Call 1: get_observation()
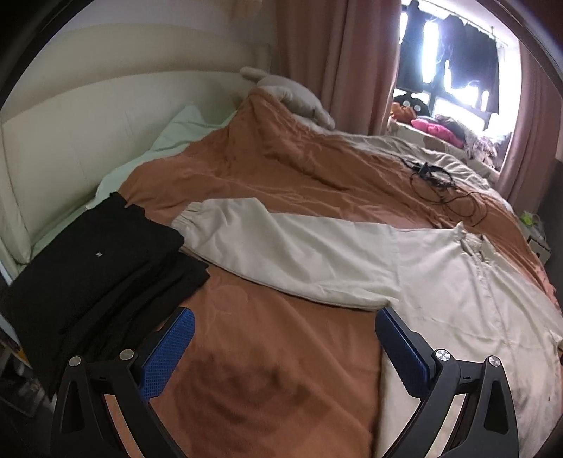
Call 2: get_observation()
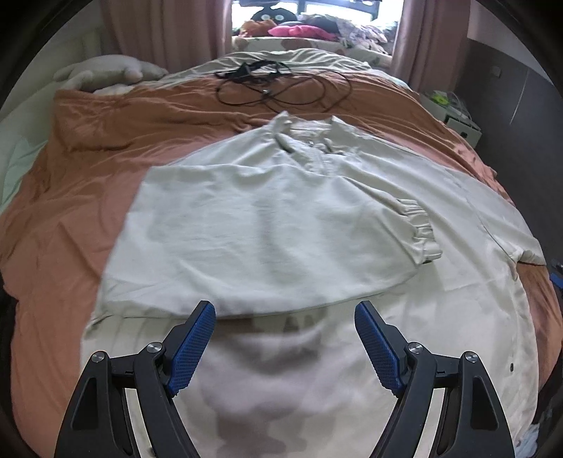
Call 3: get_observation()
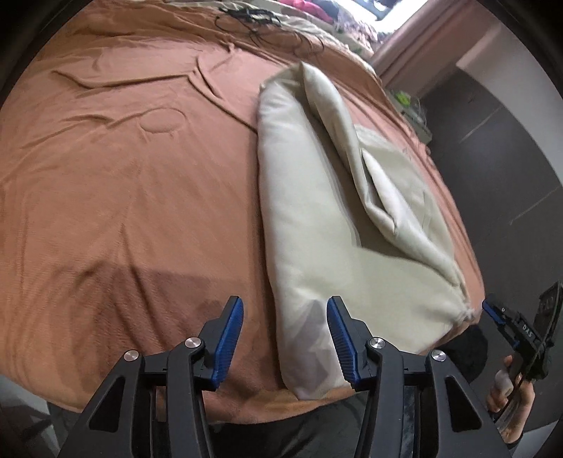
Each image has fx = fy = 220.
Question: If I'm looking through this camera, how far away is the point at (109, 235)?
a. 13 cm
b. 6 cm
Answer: a

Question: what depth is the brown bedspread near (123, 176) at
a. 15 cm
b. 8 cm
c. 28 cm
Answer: a

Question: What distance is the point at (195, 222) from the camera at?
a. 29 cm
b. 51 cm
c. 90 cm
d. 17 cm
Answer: d

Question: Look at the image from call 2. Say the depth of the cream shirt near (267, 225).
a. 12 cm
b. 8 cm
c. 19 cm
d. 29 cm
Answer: d

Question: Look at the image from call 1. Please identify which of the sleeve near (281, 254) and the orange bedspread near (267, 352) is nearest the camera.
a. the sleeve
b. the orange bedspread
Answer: b

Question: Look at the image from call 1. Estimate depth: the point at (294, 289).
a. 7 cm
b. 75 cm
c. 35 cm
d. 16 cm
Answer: c

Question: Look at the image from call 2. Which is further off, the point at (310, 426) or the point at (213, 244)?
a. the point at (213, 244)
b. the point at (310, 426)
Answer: a

